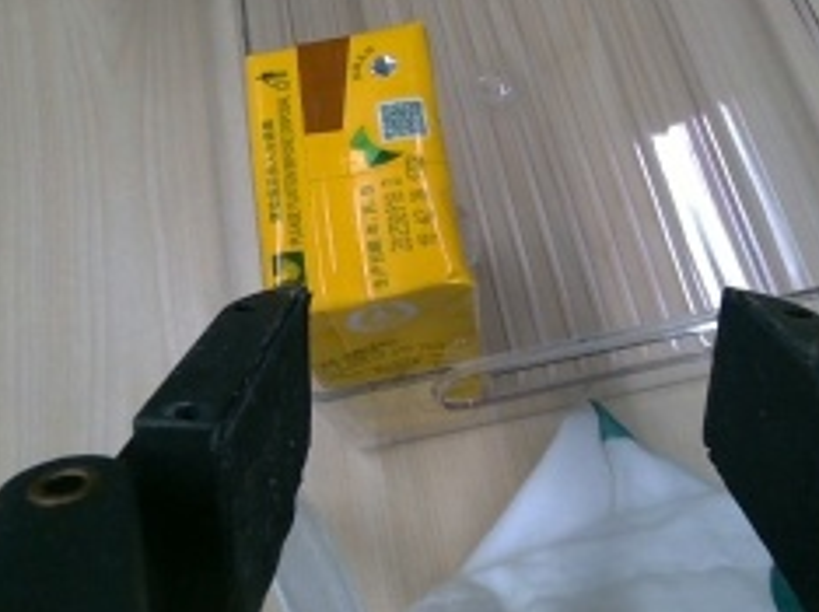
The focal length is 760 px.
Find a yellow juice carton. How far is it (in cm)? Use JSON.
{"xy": [358, 222], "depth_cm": 14.8}
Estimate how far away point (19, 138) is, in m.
0.30
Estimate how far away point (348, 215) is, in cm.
14.9
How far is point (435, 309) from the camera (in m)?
0.15
